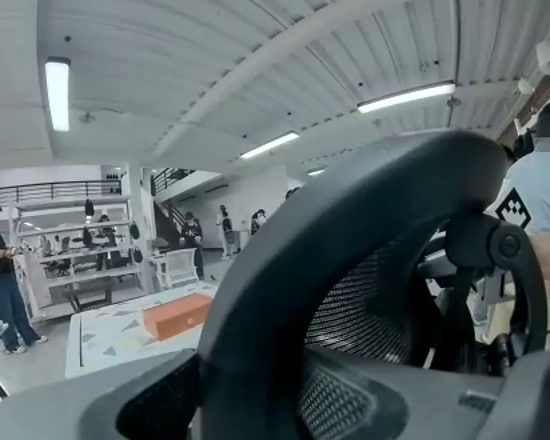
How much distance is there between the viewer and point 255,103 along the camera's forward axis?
8.992ft

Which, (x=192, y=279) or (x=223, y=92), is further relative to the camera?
(x=192, y=279)

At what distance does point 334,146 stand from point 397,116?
5.288ft

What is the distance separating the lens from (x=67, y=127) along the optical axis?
1.460m

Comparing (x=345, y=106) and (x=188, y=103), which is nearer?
(x=188, y=103)

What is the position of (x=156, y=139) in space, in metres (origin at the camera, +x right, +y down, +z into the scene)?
(-2.079, -1.538, 3.185)

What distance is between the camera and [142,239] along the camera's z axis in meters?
3.163

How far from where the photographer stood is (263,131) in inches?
144.58

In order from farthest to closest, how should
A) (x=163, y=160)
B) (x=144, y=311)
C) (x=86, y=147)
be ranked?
(x=163, y=160) > (x=86, y=147) > (x=144, y=311)

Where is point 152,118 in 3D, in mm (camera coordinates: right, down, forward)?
(-1671, -1523, 2427)

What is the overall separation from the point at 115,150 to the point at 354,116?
4.344 metres

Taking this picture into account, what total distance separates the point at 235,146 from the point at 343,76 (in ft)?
8.147

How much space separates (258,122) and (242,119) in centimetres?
30.2

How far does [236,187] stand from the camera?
552.5cm

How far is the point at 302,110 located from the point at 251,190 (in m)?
2.700

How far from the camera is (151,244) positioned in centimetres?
485.9

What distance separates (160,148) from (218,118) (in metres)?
1.295

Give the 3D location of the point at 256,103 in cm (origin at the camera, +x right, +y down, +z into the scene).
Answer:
(-21.4, -169.5, 274.8)

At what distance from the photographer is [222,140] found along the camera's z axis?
12.303 ft

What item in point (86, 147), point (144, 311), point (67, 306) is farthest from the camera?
point (86, 147)

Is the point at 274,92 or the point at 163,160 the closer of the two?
the point at 274,92

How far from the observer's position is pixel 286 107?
297.3cm

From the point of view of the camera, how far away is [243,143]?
13.192 feet
